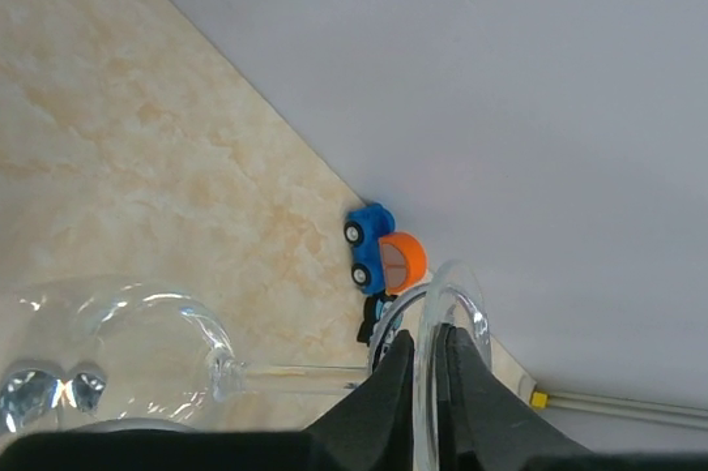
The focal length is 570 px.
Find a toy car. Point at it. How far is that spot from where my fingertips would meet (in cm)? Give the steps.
Where the fingertips would meet: at (433, 339), depth ≈ 14.9 cm
Toy car: at (388, 252), depth ≈ 61.9 cm
Ahead = object depth - fingertip depth = 61.9 - 14.9 = 47.0 cm
Right of the fingertips ≈ -4.9 cm
Down from the fingertips ≈ -3.4 cm
Straight-line distance = √(ahead² + right² + down²) = √(47.0² + (-4.9)² + (-3.4)²) = 47.4 cm
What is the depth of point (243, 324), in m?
0.516
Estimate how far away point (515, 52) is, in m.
0.410
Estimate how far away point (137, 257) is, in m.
0.432
